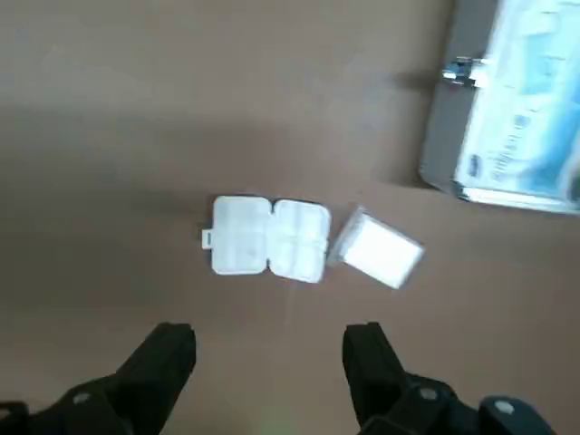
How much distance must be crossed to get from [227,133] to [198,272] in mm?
204

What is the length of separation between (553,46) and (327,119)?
0.243m

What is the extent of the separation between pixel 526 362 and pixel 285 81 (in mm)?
574

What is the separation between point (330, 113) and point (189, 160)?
0.195m

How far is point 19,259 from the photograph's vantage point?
0.503 metres

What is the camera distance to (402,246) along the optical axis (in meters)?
0.494

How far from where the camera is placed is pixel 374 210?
0.490 metres

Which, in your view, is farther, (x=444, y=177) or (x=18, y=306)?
(x=18, y=306)

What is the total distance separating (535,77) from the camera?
0.357m

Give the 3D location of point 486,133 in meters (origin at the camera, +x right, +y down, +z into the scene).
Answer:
(0.208, -0.095, 0.375)

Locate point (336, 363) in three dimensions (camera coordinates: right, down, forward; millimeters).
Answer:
(70, 229, 560)

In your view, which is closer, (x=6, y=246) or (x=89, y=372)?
(x=6, y=246)

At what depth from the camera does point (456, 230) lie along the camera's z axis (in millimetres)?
500

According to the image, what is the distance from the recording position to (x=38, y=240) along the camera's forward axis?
1.626ft

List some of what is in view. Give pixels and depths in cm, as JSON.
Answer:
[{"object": "triangular bandage", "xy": [383, 251], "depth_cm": 49.3}, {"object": "medicine box", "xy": [239, 237], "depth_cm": 48.4}, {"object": "medical kit", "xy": [517, 118], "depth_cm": 37.0}]

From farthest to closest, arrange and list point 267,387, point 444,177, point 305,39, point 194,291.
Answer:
point 267,387, point 194,291, point 305,39, point 444,177

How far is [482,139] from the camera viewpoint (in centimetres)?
37.7

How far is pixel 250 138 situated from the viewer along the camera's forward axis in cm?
46.0
